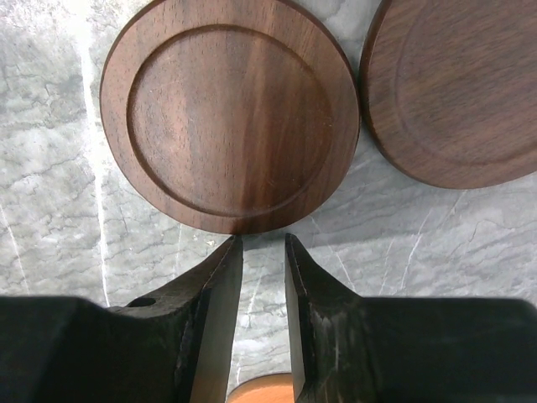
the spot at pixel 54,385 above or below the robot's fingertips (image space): Below.
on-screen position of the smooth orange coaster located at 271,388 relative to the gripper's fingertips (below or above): Below.
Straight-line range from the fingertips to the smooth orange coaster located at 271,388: 12 centimeters.
